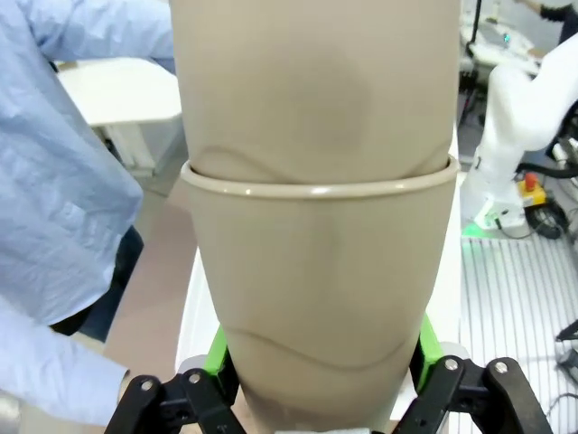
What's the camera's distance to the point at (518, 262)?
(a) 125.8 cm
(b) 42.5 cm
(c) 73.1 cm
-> c
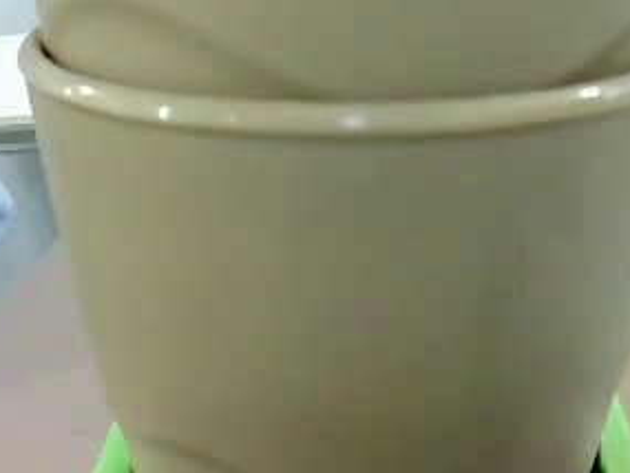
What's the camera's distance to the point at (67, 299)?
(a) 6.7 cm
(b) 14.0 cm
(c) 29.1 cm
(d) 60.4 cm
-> d
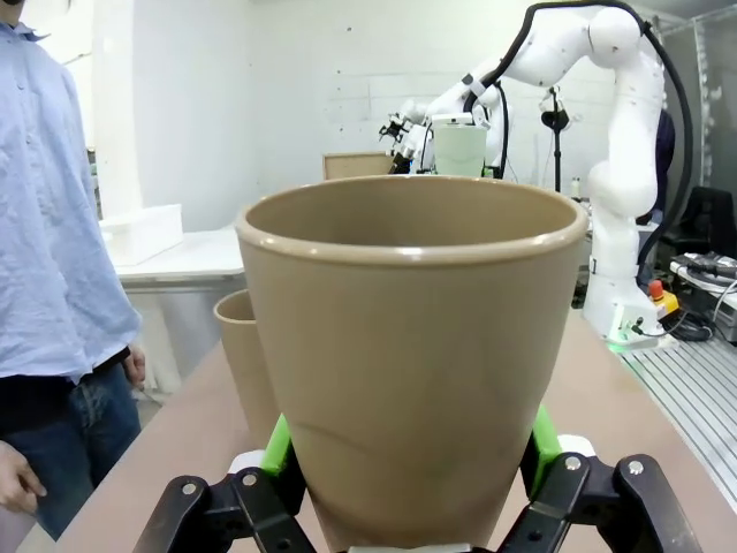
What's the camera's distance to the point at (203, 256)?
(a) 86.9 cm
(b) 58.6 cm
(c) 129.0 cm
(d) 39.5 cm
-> c
